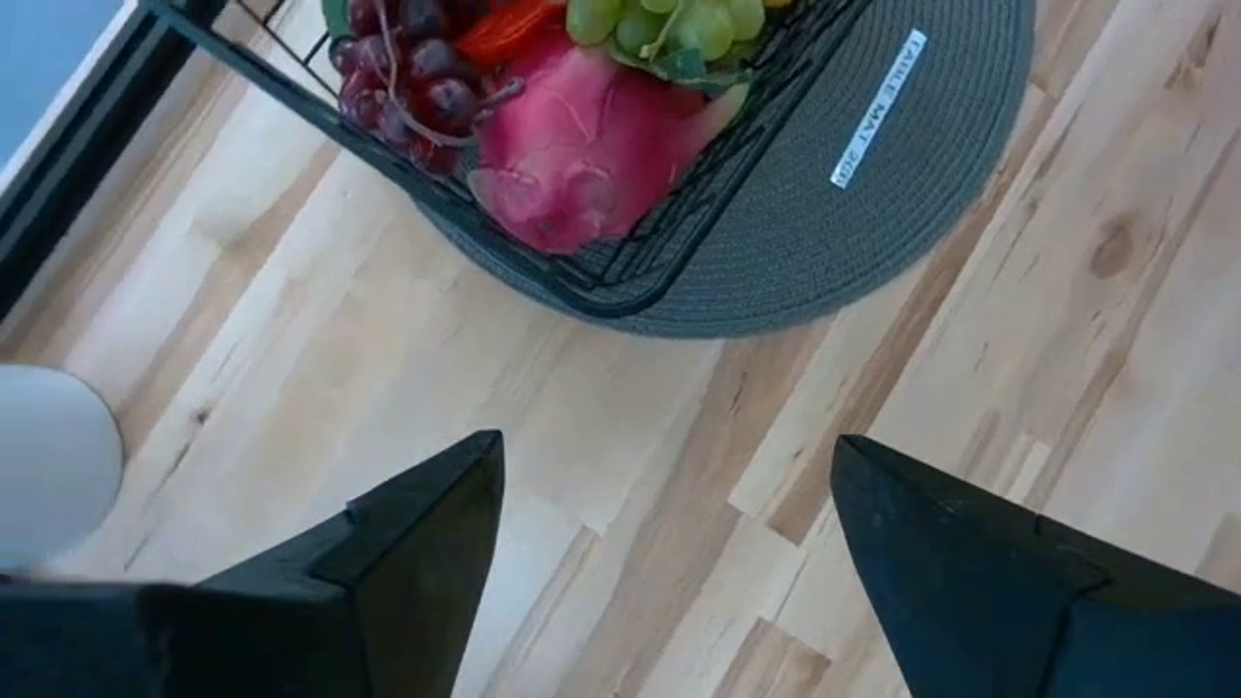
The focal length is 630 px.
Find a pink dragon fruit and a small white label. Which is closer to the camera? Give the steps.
Pink dragon fruit: at (592, 142), depth: about 24.2 cm
Small white label: at (889, 90), depth: about 33.8 cm
Compare the depths: 24.2 < 33.8
Closer: pink dragon fruit
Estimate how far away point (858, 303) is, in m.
0.331
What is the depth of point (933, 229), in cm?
33.3
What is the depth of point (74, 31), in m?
0.329
